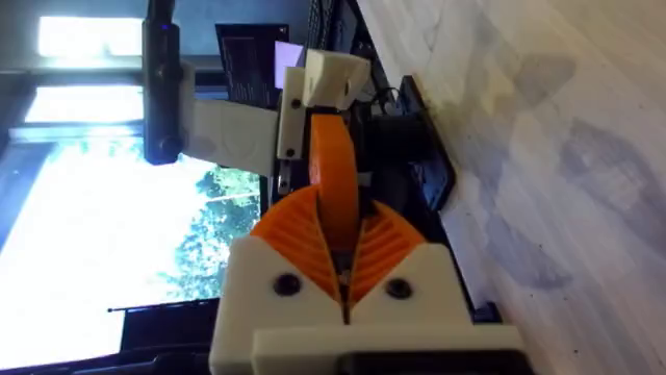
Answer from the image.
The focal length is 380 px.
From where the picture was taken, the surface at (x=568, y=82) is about 26.1cm away.
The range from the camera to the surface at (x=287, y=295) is 13.8cm.
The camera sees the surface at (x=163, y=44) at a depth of 32.8cm.
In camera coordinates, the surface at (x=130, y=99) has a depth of 291.2cm.
